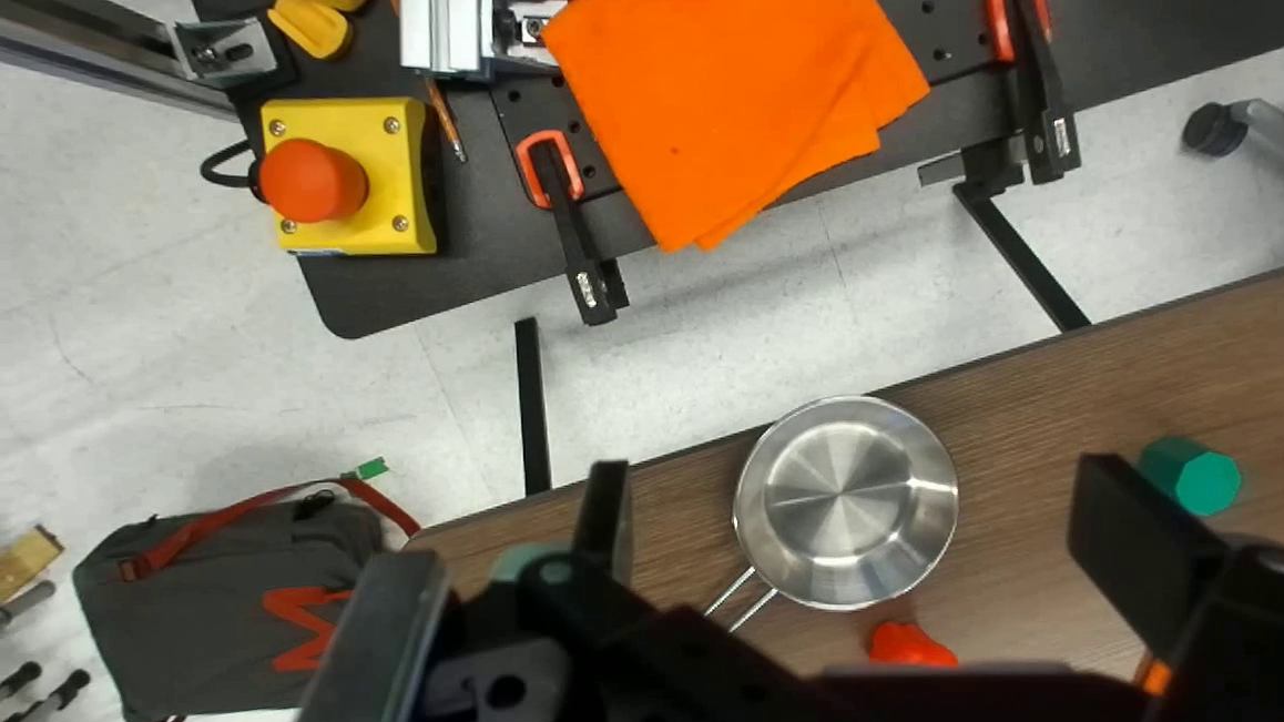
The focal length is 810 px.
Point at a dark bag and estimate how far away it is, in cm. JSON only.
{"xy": [212, 599], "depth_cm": 105.2}
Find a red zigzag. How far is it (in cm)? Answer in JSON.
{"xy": [298, 603], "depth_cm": 106.9}
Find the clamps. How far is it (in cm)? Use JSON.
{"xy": [568, 227], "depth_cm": 46.8}
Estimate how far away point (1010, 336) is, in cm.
119.7
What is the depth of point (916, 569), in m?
0.508
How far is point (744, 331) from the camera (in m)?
1.179
